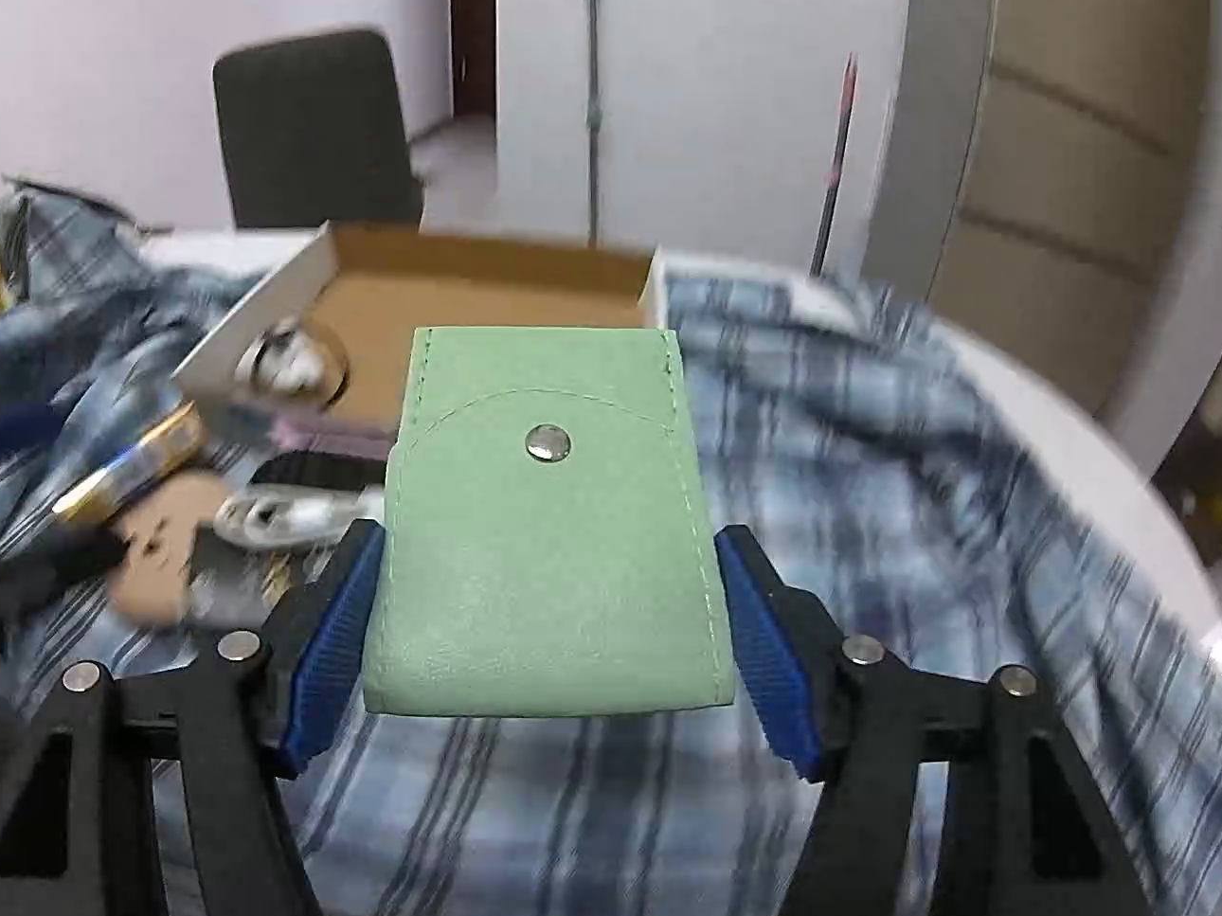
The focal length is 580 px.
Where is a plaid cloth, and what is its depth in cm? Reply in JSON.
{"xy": [877, 467], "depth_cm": 26.8}
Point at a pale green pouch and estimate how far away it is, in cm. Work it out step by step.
Pixel: (547, 534)
Edge pixels: (384, 522), (711, 522)
Apparent size = 711 − 384 = 327 px
Real size ≈ 6.8 cm
Depth = focal length × real size / apparent size = 580 × 6.8 / 327 = 12.1 cm
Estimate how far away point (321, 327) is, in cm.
36.3
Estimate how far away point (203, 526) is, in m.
0.193
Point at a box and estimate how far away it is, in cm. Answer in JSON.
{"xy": [490, 278], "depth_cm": 39.9}
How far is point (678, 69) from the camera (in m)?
1.170
